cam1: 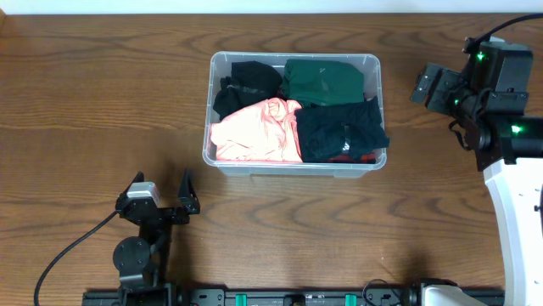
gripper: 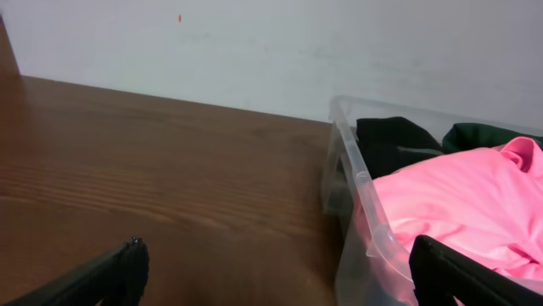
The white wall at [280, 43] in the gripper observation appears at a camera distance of 55 centimetres.
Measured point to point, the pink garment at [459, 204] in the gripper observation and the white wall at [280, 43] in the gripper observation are 44 centimetres apart.
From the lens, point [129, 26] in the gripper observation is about 54 centimetres away.
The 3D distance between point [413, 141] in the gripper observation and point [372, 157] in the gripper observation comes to 8 centimetres.
